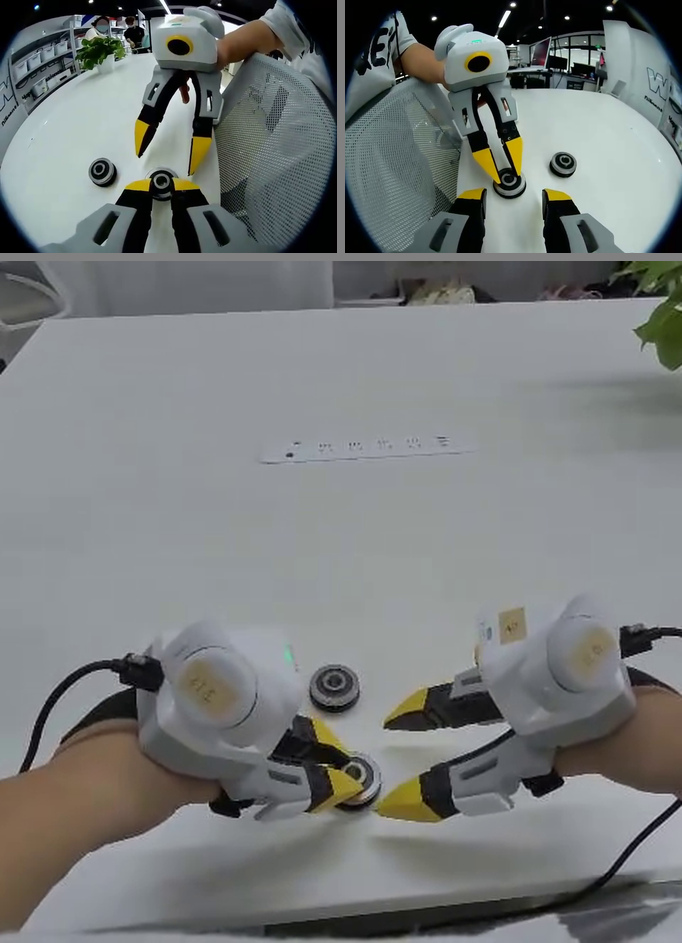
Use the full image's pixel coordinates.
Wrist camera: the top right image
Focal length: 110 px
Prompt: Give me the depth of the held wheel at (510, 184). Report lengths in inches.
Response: 5.1 inches

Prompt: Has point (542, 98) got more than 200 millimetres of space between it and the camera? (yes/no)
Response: yes

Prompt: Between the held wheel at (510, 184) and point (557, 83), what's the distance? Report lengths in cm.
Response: 206.3 centimetres

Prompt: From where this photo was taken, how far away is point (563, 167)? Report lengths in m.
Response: 0.147 metres

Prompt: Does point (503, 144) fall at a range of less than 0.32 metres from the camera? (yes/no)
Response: yes

